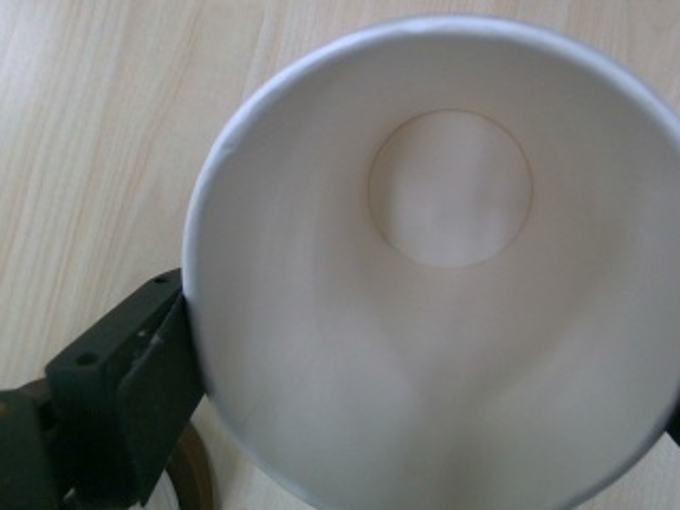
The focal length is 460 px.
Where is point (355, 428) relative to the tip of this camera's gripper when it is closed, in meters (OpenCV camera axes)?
(-0.013, 0.027, -0.020)

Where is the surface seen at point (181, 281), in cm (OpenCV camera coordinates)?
(-2.8, 0.5, 8.2)

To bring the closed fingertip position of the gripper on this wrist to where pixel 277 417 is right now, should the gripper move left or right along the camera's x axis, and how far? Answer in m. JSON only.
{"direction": "left", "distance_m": 0.028}

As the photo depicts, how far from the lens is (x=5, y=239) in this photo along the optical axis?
0.212 m

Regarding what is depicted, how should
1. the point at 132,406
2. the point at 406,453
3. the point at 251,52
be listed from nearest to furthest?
the point at 132,406, the point at 406,453, the point at 251,52

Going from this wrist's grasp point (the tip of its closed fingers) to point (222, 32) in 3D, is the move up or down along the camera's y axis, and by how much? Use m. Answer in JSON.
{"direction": "up", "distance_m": 0.104}

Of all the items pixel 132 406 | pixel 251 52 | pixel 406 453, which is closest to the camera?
pixel 132 406

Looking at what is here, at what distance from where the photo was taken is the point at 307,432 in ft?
0.294

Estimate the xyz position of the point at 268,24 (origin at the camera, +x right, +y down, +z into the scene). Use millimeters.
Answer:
(-30, -99, 200)

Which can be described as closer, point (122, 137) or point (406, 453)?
point (406, 453)

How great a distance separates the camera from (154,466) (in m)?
0.070

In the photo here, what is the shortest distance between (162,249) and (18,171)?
3.01 inches

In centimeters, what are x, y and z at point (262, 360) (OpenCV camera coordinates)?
(-1.5, 2.1, 9.1)

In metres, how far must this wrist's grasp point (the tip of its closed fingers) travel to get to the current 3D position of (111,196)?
0.152

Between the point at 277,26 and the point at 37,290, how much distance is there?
156 mm

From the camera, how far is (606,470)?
7.4 centimetres

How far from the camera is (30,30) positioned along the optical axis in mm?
214

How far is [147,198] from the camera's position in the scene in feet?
0.668

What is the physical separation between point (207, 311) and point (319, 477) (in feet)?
0.121

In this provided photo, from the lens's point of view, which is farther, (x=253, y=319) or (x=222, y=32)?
(x=222, y=32)

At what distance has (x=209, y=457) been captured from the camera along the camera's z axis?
0.196 meters

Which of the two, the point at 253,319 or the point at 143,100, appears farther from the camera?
the point at 143,100

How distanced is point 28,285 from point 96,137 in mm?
72

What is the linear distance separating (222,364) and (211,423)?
0.127m

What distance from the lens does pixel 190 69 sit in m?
0.203

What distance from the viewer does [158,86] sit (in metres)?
0.205
